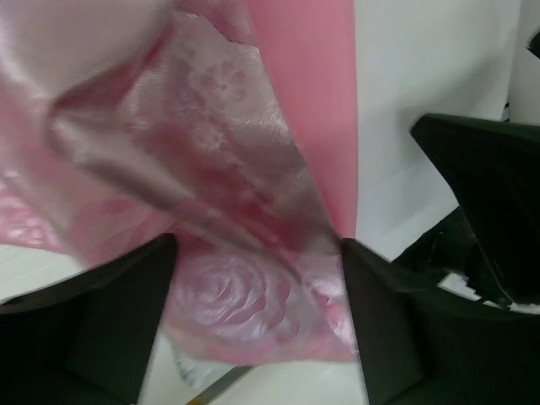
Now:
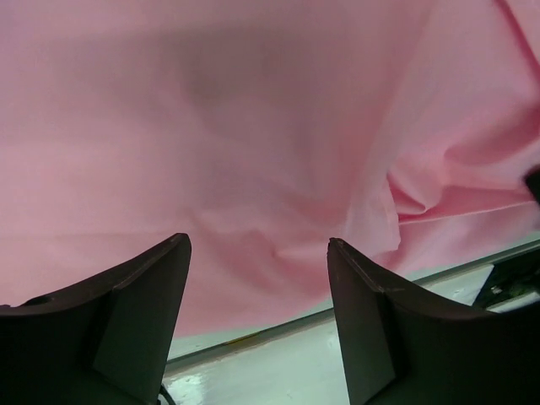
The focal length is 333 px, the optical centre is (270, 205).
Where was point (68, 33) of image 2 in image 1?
out of view
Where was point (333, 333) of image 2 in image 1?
[274, 374]
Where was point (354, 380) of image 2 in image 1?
on the gripper
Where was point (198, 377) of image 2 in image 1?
out of view
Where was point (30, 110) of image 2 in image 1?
out of view
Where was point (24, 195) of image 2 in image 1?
out of view
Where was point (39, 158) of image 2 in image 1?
out of view
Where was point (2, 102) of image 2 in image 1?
out of view
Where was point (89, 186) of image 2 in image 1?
out of view
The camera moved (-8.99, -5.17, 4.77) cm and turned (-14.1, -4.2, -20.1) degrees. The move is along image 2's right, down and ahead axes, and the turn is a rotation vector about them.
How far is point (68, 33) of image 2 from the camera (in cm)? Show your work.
Match in image 1: out of view, so can't triangulate
Depth by eye ≈ 14.6 cm
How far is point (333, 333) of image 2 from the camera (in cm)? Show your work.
Match in image 1: (274, 374)
Lens distortion: small
Without the rotation = (274, 374) rotated by (14.1, 4.2, 20.1) degrees = (257, 278)
Disparity in x = 257 − 333 = -76 px
Pixels from centre = 257 − 270 = -13 px
Depth = (focal length × move right − pixels from centre × move ahead) / disparity = (333 × (-8.99) − (-13) × 4.77) / (-76) = (-2993.67 − (-62.01)) / (-76) = -2931.66 / (-76) = 38.6 cm
